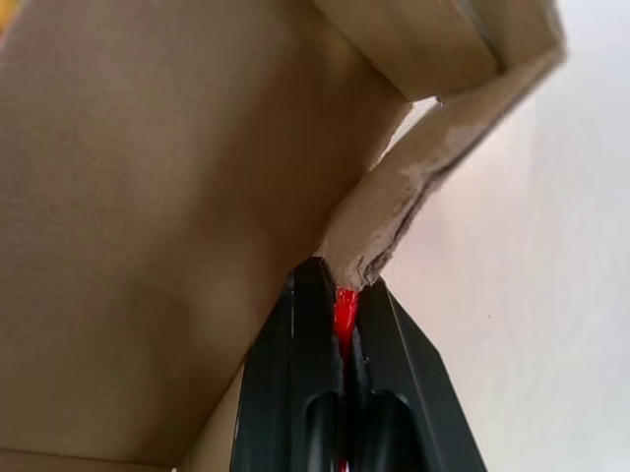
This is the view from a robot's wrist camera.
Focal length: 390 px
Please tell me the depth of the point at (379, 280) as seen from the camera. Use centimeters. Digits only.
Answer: 7.3
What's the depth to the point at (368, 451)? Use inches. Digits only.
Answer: 2.4
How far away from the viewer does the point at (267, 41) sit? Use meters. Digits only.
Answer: 0.106
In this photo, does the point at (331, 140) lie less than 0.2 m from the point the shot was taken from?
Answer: yes
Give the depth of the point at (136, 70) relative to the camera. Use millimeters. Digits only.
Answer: 92
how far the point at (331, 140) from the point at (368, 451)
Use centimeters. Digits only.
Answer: 8.5
